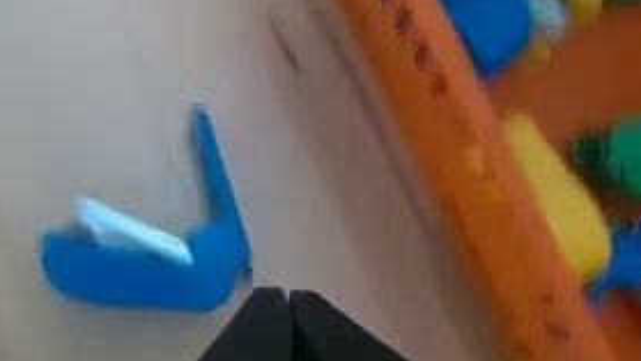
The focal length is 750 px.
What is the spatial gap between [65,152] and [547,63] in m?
0.115

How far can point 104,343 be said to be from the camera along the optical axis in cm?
15.7

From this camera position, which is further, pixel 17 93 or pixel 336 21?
pixel 336 21

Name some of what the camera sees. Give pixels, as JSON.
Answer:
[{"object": "orange bin", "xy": [490, 189]}]

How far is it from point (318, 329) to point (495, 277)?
0.079 metres

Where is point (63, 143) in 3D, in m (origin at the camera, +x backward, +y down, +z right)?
(-0.160, -0.008, -0.057)

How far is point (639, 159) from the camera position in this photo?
17.4 cm

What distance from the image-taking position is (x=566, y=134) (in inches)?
7.27

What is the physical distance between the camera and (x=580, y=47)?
18.8 centimetres

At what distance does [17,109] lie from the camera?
15.9 centimetres

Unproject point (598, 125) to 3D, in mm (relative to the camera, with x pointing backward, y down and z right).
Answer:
(-187, -13, 65)

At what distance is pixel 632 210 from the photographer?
0.184 metres

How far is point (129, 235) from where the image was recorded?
148mm

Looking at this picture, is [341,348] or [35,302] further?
[35,302]

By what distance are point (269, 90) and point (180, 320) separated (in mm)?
56

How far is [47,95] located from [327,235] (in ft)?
0.233

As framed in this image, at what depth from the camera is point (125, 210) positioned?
0.162 metres

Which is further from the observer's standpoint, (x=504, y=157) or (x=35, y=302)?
(x=35, y=302)
